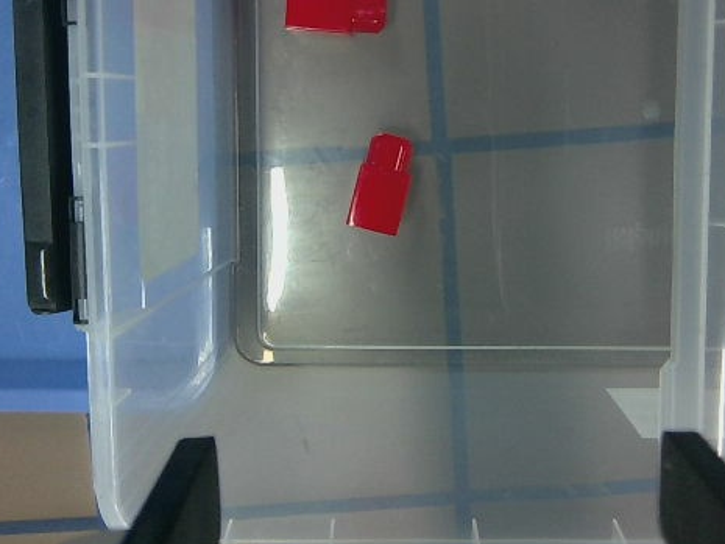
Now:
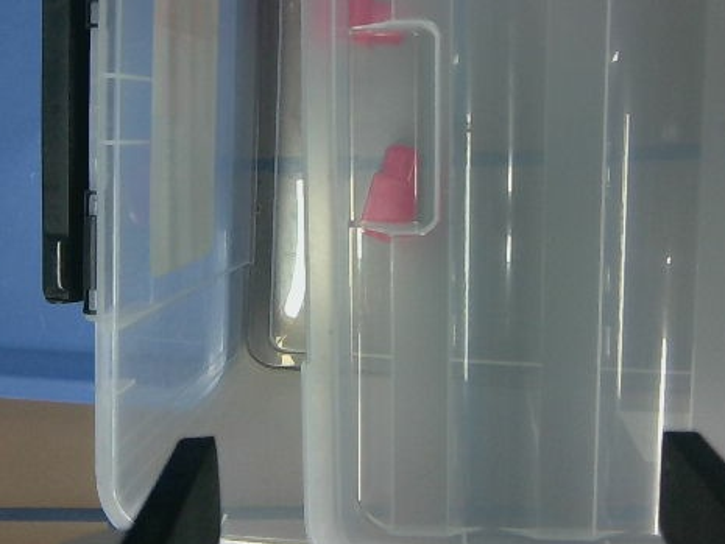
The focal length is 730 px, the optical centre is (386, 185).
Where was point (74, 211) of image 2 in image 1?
[57, 217]
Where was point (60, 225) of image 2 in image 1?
[42, 233]
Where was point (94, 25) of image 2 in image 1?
[72, 23]
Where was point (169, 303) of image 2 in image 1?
[159, 307]
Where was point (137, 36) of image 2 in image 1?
[117, 33]
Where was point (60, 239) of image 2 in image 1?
[43, 247]
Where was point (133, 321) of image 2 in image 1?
[126, 328]
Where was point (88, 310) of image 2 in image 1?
[78, 320]
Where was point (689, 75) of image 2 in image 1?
[670, 54]
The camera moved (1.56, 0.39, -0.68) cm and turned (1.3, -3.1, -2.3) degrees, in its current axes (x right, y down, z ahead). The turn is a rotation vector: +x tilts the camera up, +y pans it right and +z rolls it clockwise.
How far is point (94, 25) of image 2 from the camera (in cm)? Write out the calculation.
Same point in image 1: (72, 23)
Lens distortion: small
Without the rotation = (72, 23) rotated by (-1.3, 3.1, 2.3) degrees = (125, 32)
Disparity in x = 125 - 94 = 31 px
Pixels from centre = 125 - 386 = -261 px
Depth = (focal length * move right - pixels from centre * move ahead) / disparity = (730 * 1.56 - (-261) * (-0.68)) / 31 = (1138.8 - 177.48) / 31 = 961.32 / 31 = 31.0 cm
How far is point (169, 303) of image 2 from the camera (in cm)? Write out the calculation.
Same point in image 1: (159, 307)
Lens distortion: small
Without the rotation = (159, 307) rotated by (-1.3, 3.1, 2.3) degrees = (196, 314)
Disparity in x = 196 - 169 = 27 px
Pixels from centre = 196 - 386 = -190 px
Depth = (focal length * move right - pixels from centre * move ahead) / disparity = (730 * 1.56 - (-190) * (-0.68)) / 27 = (1138.8 - 129.2) / 27 = 1009.6 / 27 = 37.4 cm
